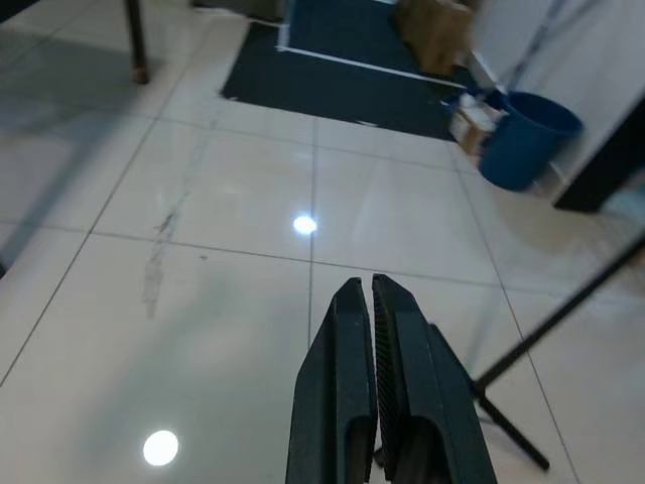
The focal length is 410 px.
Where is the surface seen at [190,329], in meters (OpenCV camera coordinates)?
(-0.277, 0.194, 0.857)

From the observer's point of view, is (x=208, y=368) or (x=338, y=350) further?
(x=208, y=368)

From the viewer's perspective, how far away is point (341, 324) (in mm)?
81

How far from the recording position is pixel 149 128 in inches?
51.16

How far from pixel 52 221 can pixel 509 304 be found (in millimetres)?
1159

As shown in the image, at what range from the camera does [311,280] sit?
0.998 meters

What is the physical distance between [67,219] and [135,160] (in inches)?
10.76

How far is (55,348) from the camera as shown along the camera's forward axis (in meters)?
0.784

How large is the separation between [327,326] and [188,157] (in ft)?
4.099

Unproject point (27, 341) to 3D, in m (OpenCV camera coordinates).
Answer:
(-0.568, 0.202, 0.785)

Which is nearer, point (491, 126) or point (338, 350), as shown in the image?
point (338, 350)

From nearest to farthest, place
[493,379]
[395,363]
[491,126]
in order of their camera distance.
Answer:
[395,363], [493,379], [491,126]

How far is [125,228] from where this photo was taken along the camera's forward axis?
100.6 centimetres

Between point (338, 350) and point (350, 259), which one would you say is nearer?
point (338, 350)

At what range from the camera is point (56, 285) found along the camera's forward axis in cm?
87.2

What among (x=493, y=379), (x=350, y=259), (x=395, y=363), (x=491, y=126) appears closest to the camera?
(x=395, y=363)

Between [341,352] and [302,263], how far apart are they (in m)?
0.957

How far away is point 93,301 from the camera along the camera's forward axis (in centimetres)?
86.1

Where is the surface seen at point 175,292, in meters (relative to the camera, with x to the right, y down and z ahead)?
(-0.328, 0.126, 0.910)

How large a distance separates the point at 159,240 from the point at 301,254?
0.350m

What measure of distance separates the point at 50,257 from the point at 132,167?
1.162 ft

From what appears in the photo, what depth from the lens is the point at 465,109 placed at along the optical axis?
1.608 m

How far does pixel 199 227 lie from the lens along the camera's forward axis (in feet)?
3.447
